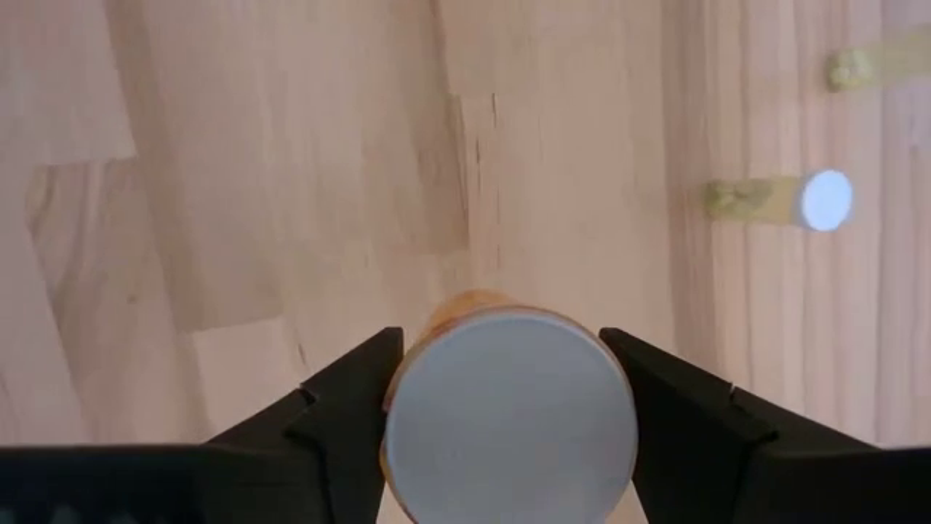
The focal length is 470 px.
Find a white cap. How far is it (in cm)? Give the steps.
Pixel: (825, 198)
Opposite edges: (826, 171), (826, 230)
Apparent size = 230 - 171 = 59 px
Actual size ~ 2.6 cm
Depth = focal length * actual size / apparent size = 470 * 2.6 / 59 = 20.7 cm
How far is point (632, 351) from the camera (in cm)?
9.2
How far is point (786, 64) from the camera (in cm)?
25.8
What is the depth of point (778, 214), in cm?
21.7
